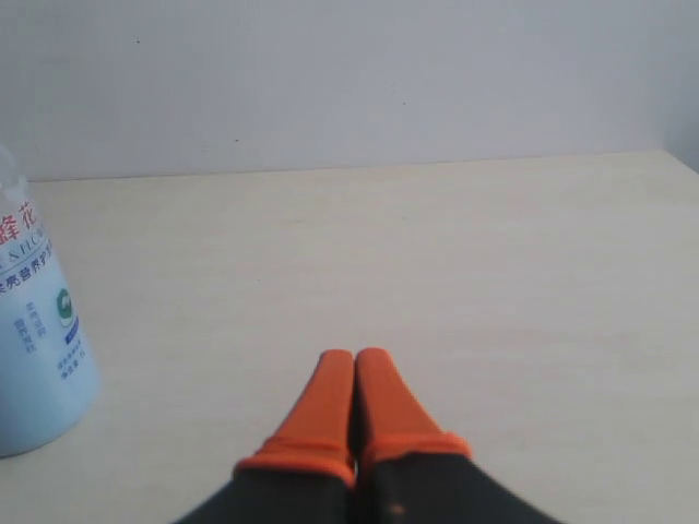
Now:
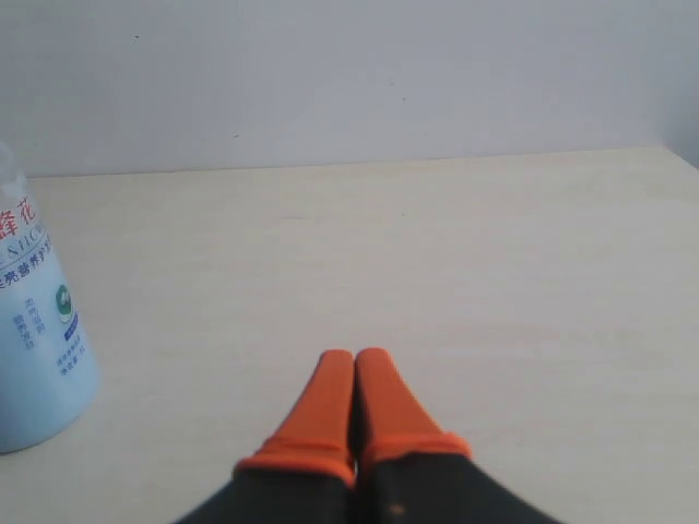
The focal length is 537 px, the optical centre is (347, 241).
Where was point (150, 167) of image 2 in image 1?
[150, 171]
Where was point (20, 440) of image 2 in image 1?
[21, 443]
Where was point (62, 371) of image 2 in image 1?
[63, 375]
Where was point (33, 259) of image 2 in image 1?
[34, 263]
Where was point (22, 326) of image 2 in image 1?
[23, 330]
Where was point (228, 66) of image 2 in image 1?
[228, 70]
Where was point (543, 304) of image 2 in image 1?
[542, 306]
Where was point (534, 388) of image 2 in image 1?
[533, 389]
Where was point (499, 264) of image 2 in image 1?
[498, 267]
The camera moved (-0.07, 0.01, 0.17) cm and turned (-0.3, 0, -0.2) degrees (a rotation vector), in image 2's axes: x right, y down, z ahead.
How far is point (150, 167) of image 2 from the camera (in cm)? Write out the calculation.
Same point in image 1: (150, 171)
Lens distortion: small
Without the rotation = (150, 171) rotated by (0.3, 0, 0.2) degrees = (150, 167)
Disparity in x = 150 - 150 = 0 px, too small to triangulate
Depth by eye: about 69.3 cm
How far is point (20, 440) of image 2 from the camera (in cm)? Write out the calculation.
Same point in image 1: (21, 443)
Lens distortion: small
Without the rotation = (21, 443) rotated by (0.3, 0, 0.2) degrees = (21, 439)
Disparity in x = 21 - 20 = 1 px, too small to triangulate
Depth by eye: about 32.7 cm
